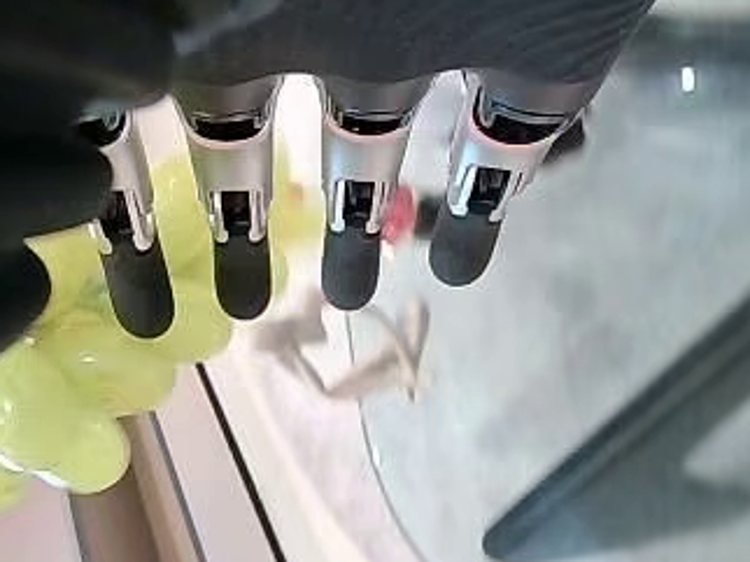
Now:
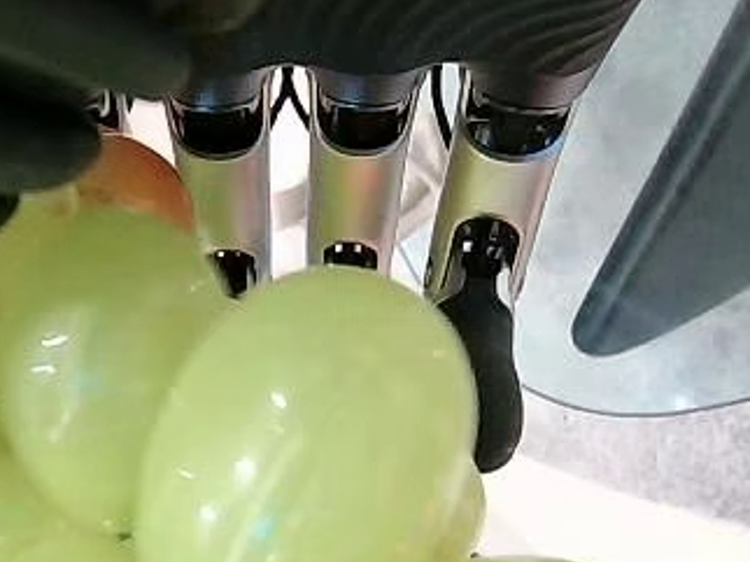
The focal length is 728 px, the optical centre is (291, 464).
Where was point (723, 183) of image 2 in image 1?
[653, 447]
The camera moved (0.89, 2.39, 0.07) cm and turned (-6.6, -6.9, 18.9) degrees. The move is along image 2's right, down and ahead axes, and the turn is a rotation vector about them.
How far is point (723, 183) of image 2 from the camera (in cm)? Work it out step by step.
Same point in image 1: (653, 447)
Lens distortion: small
Corrected for the turn = (653, 447) rotated by (6.6, 6.9, -18.9) degrees = (735, 217)
Disparity in y = 217 − 183 = 34 px
Pixels from centre = 217 − 464 = -247 px
Depth = (focal length × move down − pixels from centre × move ahead) / disparity = (728 × 2.39 − (-247) × 0.07) / 34 = (1739.92 − (-17.29)) / 34 = 1757.21 / 34 = 51.7 cm
